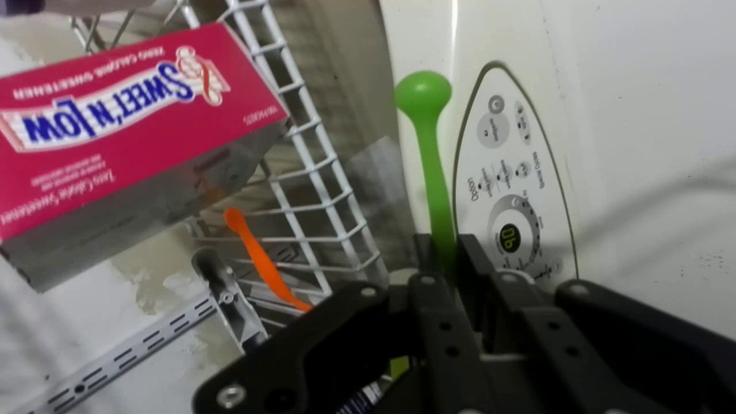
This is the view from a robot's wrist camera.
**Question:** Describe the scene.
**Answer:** A black gripper holds a green utensil with a rounded end in front of a white appliance with a control panel. To the left, a pink Sweet'N Low box and an orange utensil are by a white wire rack. A slotted metal strip runs along the stained wall nearby.

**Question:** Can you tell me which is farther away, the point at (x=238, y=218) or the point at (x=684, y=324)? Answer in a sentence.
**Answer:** The point at (x=238, y=218) is the more distant one.

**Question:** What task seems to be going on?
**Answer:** Moving a green utensil with a gripper.

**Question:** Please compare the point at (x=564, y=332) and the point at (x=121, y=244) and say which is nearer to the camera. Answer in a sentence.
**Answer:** It's the point at (x=564, y=332).

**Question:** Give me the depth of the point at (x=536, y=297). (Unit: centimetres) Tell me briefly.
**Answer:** Looks like 12 cm.

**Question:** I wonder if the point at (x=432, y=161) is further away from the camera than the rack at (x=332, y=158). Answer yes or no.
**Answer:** No

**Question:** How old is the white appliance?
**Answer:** Can't tell from the photo.

